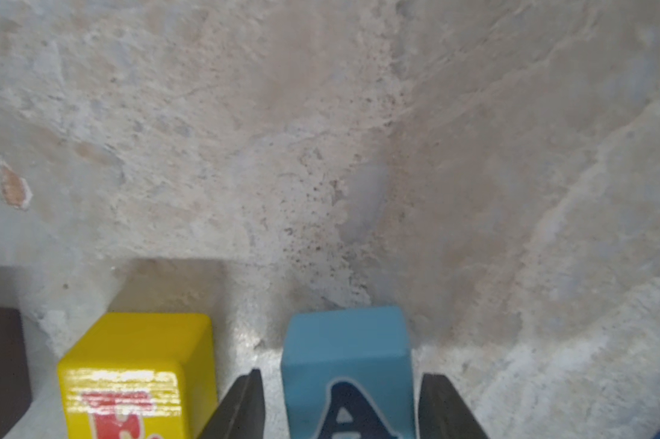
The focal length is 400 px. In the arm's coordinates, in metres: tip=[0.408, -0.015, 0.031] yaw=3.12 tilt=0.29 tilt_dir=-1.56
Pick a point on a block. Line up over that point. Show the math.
Block: at (347, 373)
Going straight down, the gripper lands at: (342, 394)
Offset right in the image ≈ 0.001 m
Offset up in the image ≈ 0.007 m
Image right, in the arm's axes = (cos(yaw), sin(yaw)) = (cos(3.12), sin(3.12)) = (-1.000, 0.022)
Image up, in the arm's axes = (-sin(yaw), cos(yaw)) = (-0.022, -1.000)
Move = offset right · image right + offset up · image up = 0.001 · (-1.000, 0.022) + 0.007 · (-0.022, -1.000) = (-0.001, -0.007) m
Goal = tip + move = (0.408, -0.015) + (-0.001, -0.007) = (0.407, -0.022) m
Length of the move = √((-0.001)² + (-0.007)²) = 0.007 m
Lined up already (within 0.02 m)? 0.007 < 0.02, so yes
